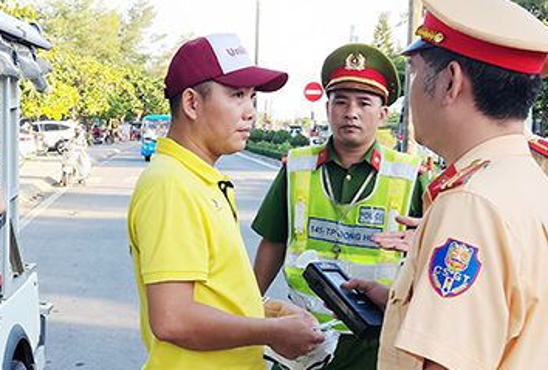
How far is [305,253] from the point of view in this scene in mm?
3068

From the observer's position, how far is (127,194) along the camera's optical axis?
19552 millimetres

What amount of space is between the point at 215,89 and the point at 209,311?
0.59 meters

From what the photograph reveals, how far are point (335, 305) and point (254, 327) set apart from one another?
15.1 inches

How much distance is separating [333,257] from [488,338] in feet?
5.88

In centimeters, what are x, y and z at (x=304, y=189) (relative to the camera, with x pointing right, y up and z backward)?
(12, -2, -338)

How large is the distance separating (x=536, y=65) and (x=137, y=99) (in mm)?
73296

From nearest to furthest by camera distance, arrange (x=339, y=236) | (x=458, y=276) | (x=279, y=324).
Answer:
(x=458, y=276)
(x=279, y=324)
(x=339, y=236)

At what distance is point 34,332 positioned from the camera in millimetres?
4248

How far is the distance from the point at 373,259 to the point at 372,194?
262mm

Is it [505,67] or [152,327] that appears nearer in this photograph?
[505,67]

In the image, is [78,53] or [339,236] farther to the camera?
[78,53]

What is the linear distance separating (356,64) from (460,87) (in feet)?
5.56

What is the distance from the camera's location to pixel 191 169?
6.95 feet

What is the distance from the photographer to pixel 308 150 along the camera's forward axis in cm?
351

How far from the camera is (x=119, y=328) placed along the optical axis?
6.98m

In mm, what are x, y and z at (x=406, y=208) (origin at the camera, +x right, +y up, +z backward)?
(531, -96, -3336)

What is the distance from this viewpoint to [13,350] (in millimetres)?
3714

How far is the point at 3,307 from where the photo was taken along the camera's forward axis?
3624 millimetres

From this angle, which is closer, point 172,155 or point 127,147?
point 172,155

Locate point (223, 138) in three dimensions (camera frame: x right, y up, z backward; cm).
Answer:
(-14, 12, -218)

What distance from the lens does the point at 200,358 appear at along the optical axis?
6.77 feet

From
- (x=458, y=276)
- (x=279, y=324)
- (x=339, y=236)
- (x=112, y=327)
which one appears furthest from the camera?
(x=112, y=327)
